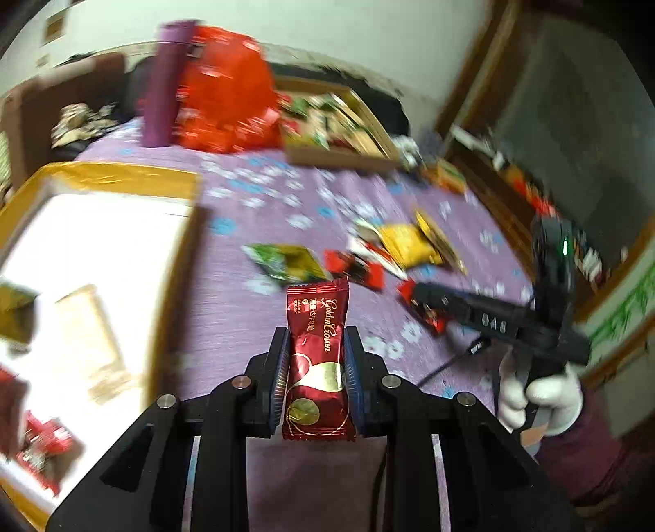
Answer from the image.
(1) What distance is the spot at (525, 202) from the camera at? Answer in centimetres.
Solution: 76.4 cm.
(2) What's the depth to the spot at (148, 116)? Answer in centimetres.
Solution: 27.5 cm.
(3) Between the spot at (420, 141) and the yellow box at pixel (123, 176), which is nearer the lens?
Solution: The yellow box at pixel (123, 176).
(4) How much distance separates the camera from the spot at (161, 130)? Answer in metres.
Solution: 0.299 m.
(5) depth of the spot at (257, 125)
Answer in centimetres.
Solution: 35.9 cm.
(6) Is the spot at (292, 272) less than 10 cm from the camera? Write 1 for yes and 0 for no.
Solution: 0
